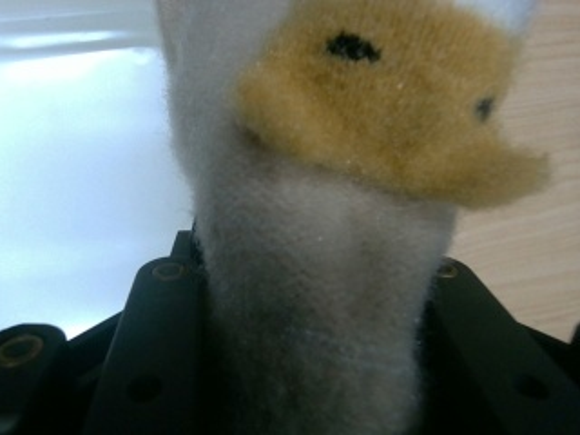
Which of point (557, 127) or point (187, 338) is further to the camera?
point (557, 127)

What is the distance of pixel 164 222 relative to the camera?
25.4 centimetres

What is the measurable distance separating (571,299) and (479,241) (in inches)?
4.37

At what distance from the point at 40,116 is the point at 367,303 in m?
0.245

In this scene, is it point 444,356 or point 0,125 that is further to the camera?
point 0,125

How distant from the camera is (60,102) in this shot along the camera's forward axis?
23.1 centimetres

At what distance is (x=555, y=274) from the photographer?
35.6 cm

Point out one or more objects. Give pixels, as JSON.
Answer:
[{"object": "soft white plush toy", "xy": [296, 245]}]

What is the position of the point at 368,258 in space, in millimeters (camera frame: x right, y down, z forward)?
(12, 6, 63)

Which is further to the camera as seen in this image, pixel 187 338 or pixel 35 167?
pixel 35 167

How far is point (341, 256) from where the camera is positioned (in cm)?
6.3

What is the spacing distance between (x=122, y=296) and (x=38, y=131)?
0.115 m

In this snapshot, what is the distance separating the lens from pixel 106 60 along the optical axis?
0.239m

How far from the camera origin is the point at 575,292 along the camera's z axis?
1.194 feet

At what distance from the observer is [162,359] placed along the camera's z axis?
0.179ft

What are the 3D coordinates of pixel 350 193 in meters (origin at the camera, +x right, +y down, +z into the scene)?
(0.009, -0.004, 0.063)

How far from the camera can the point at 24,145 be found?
0.739 feet

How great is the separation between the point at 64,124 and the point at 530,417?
10.31 inches
